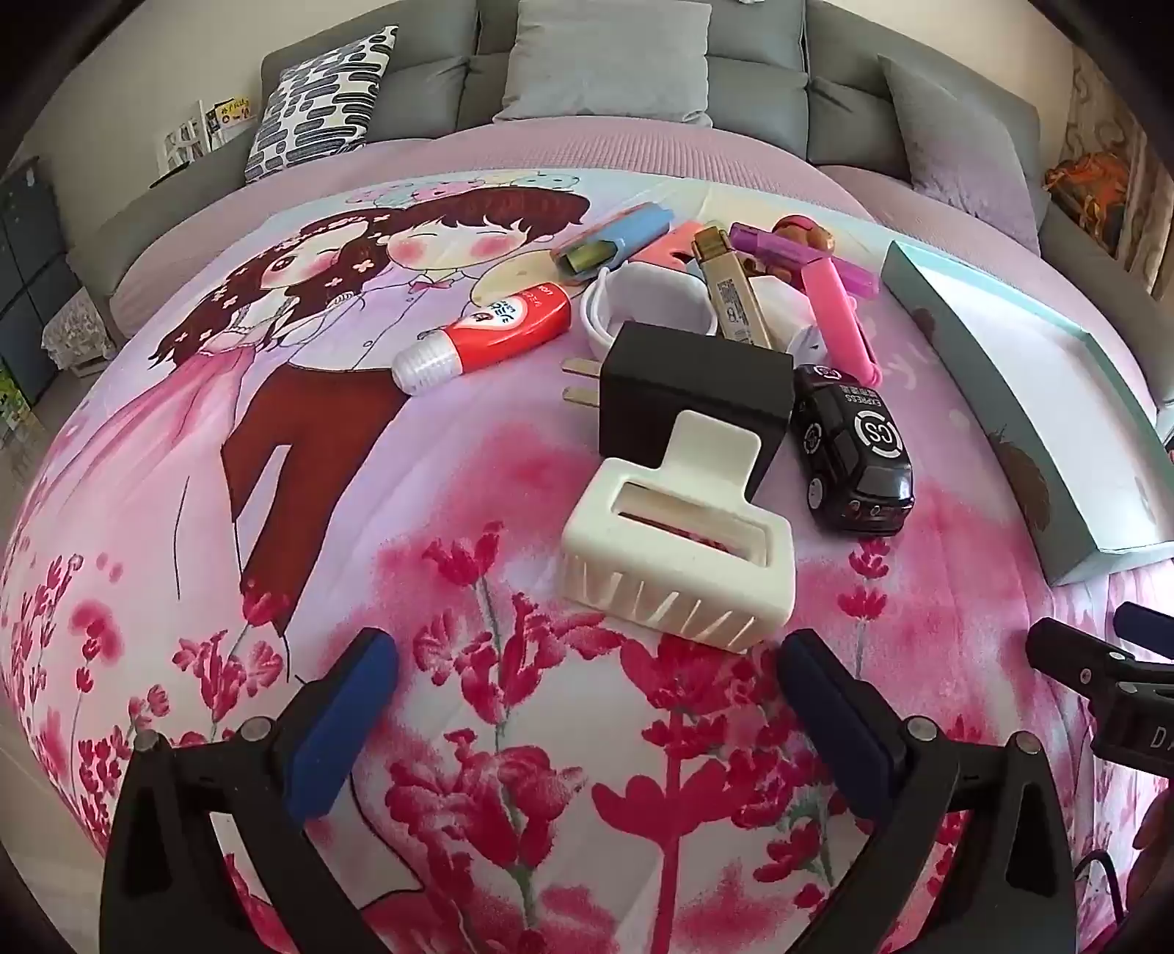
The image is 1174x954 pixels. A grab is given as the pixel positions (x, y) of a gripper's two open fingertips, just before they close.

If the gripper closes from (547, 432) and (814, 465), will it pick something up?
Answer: Yes

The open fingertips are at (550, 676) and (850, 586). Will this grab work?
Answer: No

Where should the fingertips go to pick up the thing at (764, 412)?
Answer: [[558, 475], [806, 515]]

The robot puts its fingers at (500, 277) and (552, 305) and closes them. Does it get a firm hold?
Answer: No

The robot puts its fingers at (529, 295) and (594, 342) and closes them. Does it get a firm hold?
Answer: No

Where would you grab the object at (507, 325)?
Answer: [[441, 321], [503, 396]]

